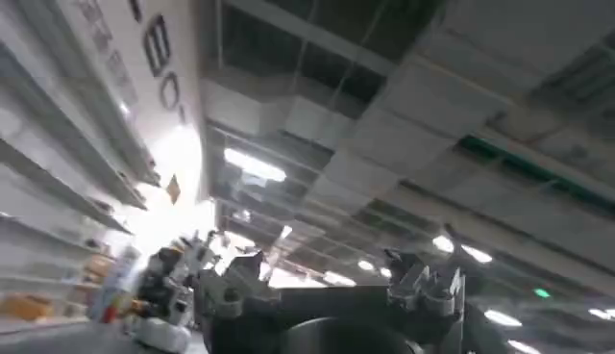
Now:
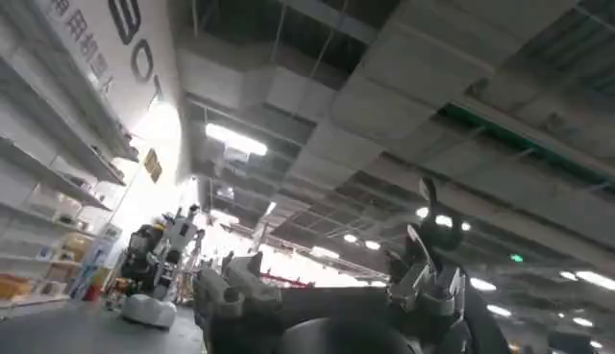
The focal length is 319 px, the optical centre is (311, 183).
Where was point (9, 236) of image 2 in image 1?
[38, 259]
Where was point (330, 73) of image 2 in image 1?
[348, 103]
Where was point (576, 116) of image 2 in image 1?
[600, 149]
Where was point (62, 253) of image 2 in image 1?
[85, 276]
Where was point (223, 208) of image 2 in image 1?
[238, 231]
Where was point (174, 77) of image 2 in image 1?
[197, 105]
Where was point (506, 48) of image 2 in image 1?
[525, 83]
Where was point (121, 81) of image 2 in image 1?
[149, 110]
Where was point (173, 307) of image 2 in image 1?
[187, 332]
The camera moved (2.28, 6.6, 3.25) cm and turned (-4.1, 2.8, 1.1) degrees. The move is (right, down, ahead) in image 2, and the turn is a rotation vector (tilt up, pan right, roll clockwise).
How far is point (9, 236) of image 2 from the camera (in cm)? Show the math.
Match in image 1: (38, 259)
Lens distortion: small
Without the rotation = (38, 259) rotated by (4.1, -2.8, -1.1) degrees = (16, 244)
Parallax in y = 244 - 236 = 8 px, too small to triangulate
Depth ~ 238.3 cm
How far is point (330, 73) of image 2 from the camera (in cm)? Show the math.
Match in image 1: (348, 103)
Lens distortion: small
Without the rotation = (348, 103) rotated by (4.1, -2.8, -1.1) degrees = (331, 78)
Parallax in y = 78 - 73 = 5 px, too small to triangulate
Depth ~ 484.7 cm
